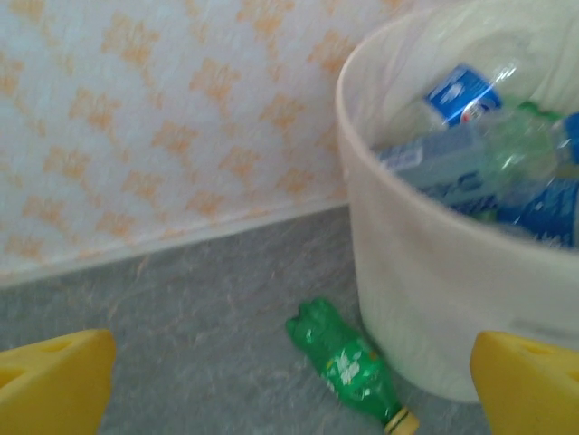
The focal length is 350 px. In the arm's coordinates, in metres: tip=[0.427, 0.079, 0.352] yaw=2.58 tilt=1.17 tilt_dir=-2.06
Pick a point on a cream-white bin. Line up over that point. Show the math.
Cream-white bin: at (441, 278)
Where the gripper would land: below the picture
Error right in the picture ≈ 0.065 m
Error up in the picture ≈ 0.061 m
Picture right, in the arm's axes = (cos(yaw), sin(yaw)) = (cos(2.58), sin(2.58)) = (-0.846, 0.533)
Picture up, in the arm's axes = (-sin(yaw), cos(yaw)) = (-0.533, -0.846)
Move = error right × picture right + error up × picture up = 0.065 × (-0.846, 0.533) + 0.061 × (-0.533, -0.846) = (-0.088, -0.017) m
New position = tip + move = (0.427, 0.079) + (-0.088, -0.017) = (0.339, 0.062) m
Length of the move = √((-0.088)² + (-0.017)²) = 0.090 m
Lined up already (within 0.02 m)? 0.090 ≥ 0.02, so no
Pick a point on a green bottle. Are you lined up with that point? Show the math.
Green bottle: at (345, 360)
Where the gripper would land: below the picture
Error right in the picture ≈ 0.008 m
Error up in the picture ≈ 0.087 m
Picture right, in the arm's axes = (cos(yaw), sin(yaw)) = (cos(2.58), sin(2.58)) = (-0.846, 0.533)
Picture up, in the arm's axes = (-sin(yaw), cos(yaw)) = (-0.533, -0.846)
Move = error right × picture right + error up × picture up = 0.008 × (-0.846, 0.533) + 0.087 × (-0.533, -0.846) = (-0.053, -0.069) m
New position = tip + move = (0.427, 0.079) + (-0.053, -0.069) = (0.374, 0.010) m
Length of the move = √((-0.053)² + (-0.069)²) = 0.087 m
Lined up (within 0.02 m)? 0.087 ≥ 0.02, so no
